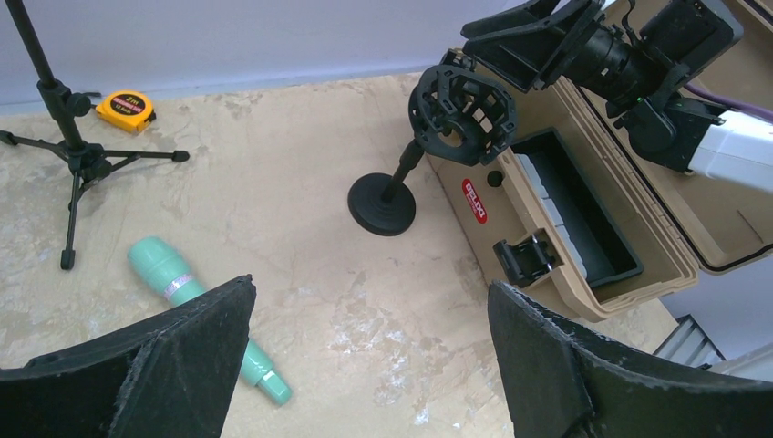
Which is nearer the right edge of the frame, the mint-green microphone @ [159, 265] or the black clip @ [527, 262]?
(A) the mint-green microphone
(B) the black clip
B
To narrow the gap between the mint-green microphone @ [159, 265] and the black clip @ [527, 262] by nudging only the black clip @ [527, 262], which side of the black clip @ [527, 262] do you touch, right or left, in the camera's view?
(A) left
(B) right
B
